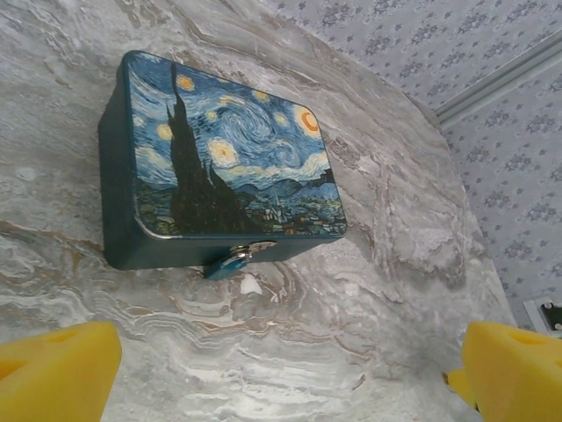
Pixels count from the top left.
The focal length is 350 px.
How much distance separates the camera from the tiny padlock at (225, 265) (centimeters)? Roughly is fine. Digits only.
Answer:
25
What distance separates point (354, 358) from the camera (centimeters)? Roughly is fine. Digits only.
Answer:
34
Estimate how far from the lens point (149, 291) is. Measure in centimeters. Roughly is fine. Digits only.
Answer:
24
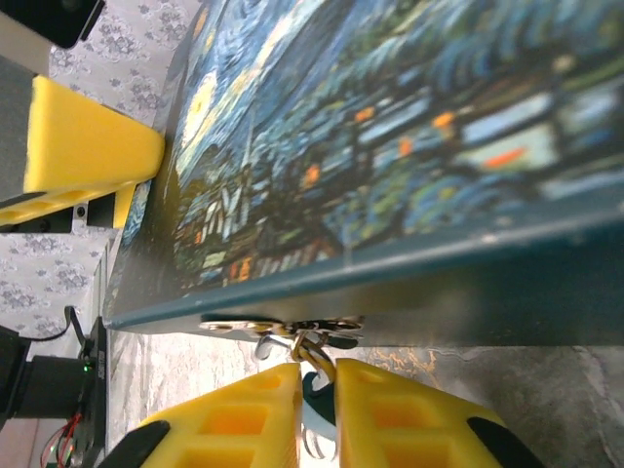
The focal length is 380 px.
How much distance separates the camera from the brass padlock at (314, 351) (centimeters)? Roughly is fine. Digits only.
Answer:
9
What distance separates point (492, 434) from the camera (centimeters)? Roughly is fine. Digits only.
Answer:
6
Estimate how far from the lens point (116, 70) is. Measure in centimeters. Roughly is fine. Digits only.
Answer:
57
